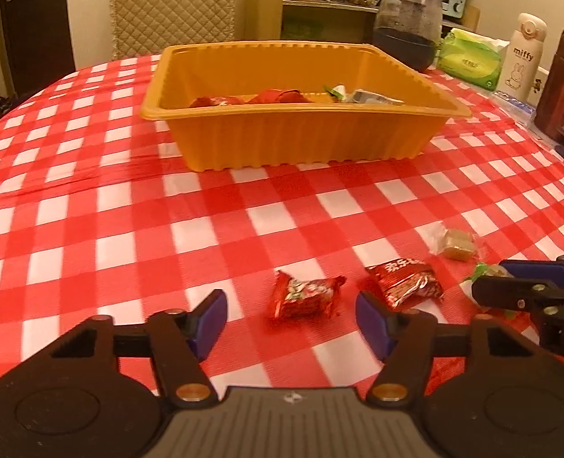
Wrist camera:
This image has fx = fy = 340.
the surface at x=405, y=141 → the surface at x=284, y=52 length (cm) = 20
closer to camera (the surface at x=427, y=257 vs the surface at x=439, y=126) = surface at x=427, y=257
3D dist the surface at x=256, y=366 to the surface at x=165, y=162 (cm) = 19
